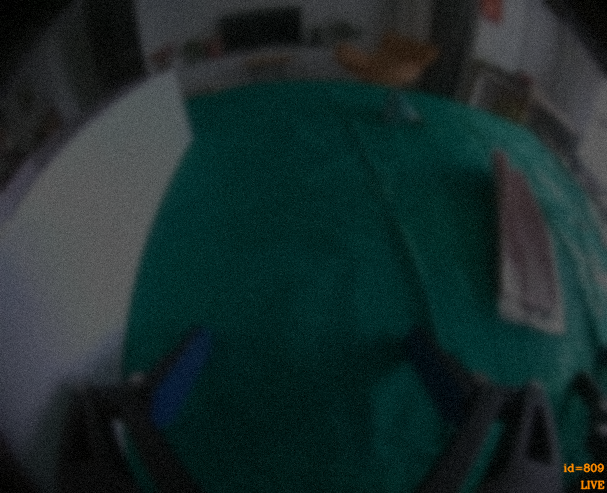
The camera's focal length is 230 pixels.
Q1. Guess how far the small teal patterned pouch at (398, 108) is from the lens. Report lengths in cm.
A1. The depth is 23.4 centimetres.

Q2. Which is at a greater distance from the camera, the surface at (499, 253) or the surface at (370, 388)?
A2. Probably the surface at (499, 253).

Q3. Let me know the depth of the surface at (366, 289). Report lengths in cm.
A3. Around 12.8 centimetres.

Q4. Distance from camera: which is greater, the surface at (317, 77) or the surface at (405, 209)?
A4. That would be the surface at (317, 77).

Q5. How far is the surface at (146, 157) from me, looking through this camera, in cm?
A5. That's 14.4 centimetres.

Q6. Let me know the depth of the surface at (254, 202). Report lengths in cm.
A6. That's 16.7 centimetres.

